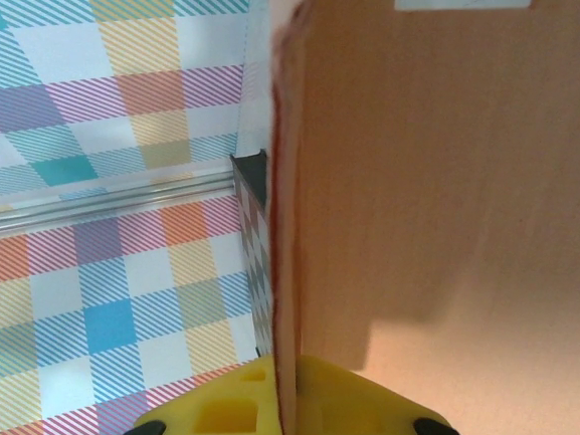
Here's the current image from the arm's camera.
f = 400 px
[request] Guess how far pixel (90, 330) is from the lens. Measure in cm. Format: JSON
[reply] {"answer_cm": 72.9}
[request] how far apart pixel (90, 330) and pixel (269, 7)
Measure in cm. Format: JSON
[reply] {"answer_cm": 65.1}
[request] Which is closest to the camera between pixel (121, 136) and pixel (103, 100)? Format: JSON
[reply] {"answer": "pixel (103, 100)"}
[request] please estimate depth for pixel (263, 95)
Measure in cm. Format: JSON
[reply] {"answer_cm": 45.2}
